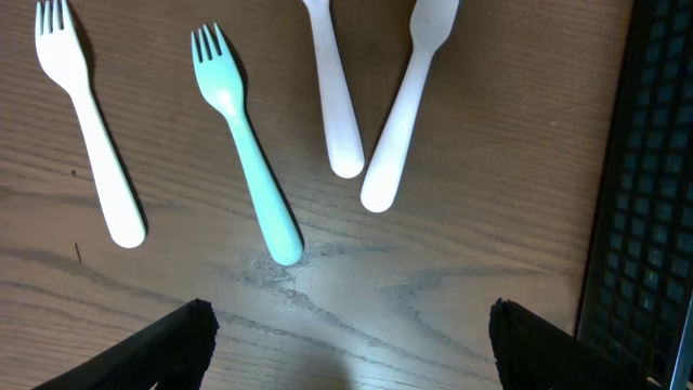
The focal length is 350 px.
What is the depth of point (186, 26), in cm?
21.7
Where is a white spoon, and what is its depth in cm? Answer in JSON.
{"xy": [427, 30], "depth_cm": 21.2}
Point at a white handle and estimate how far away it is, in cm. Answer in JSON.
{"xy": [383, 174], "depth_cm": 22.6}
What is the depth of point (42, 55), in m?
0.210
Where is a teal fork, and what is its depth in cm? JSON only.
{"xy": [218, 75], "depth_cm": 21.1}
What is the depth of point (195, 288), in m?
0.243
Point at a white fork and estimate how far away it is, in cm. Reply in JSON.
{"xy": [59, 50], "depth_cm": 21.0}
